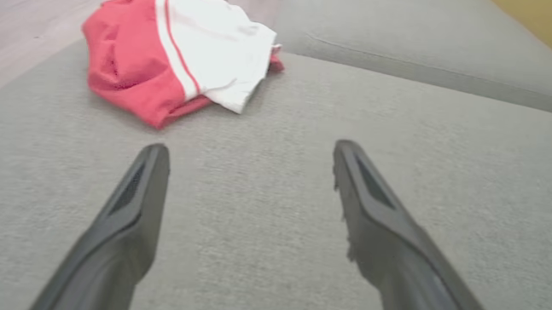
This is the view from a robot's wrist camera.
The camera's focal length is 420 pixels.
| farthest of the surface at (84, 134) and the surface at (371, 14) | The surface at (371, 14). |
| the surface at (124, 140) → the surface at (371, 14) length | 56.6 centimeters. |
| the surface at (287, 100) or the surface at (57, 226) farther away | The surface at (287, 100). |
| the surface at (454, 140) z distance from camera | 37.7 centimeters. |
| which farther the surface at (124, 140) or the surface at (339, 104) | The surface at (339, 104). |
